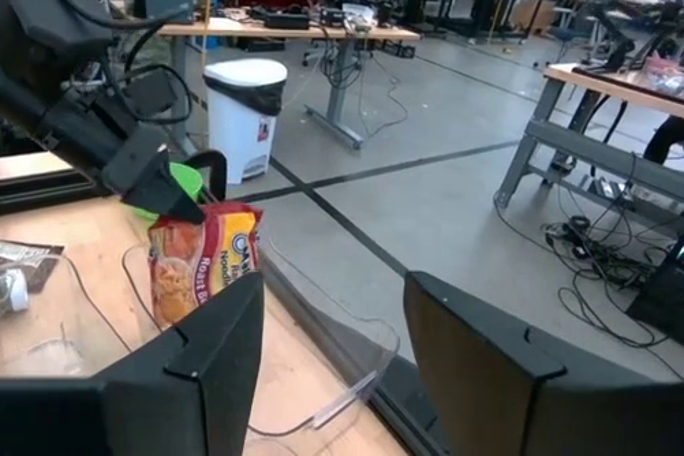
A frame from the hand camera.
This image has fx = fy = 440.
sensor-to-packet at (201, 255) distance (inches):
16
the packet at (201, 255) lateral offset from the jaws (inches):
left: 4
